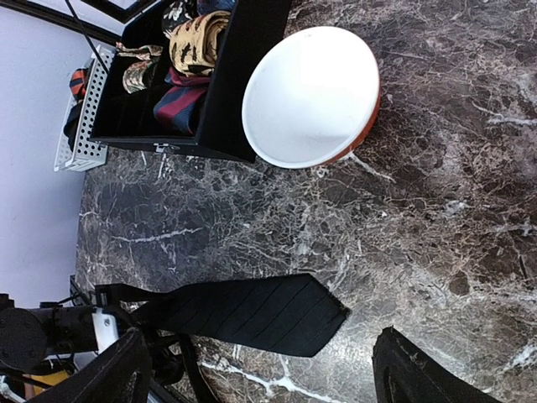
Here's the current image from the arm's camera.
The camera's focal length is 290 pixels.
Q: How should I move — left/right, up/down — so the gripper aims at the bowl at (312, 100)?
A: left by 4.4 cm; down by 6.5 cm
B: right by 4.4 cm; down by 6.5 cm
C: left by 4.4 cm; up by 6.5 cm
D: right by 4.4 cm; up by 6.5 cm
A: D
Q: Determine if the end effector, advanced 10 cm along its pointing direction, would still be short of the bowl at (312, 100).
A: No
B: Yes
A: B
